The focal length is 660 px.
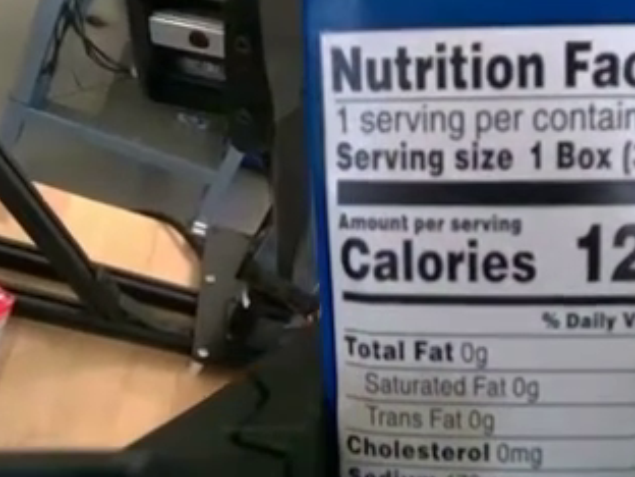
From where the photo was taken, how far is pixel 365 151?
6.4cm

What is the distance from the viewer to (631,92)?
0.056 m

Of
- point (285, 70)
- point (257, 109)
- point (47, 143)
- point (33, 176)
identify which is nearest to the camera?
point (285, 70)

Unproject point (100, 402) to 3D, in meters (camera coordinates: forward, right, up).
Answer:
(0.615, -0.182, -0.140)

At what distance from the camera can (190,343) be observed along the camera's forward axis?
2.250 feet

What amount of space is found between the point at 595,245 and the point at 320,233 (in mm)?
27

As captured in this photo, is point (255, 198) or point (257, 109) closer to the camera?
point (257, 109)

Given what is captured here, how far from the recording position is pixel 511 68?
5.9cm

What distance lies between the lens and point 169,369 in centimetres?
67.1

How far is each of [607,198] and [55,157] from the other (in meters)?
1.990

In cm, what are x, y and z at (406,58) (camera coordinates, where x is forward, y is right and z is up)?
(6.1, 0.8, 1.7)

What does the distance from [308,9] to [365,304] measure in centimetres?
2.9

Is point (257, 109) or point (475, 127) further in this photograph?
point (257, 109)

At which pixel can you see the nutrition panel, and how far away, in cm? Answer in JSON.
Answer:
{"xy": [517, 251], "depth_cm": 6.3}

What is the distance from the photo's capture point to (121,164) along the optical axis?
2.000m

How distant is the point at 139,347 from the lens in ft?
2.215

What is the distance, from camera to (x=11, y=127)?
1.853 metres

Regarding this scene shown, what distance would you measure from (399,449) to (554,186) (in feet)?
0.105
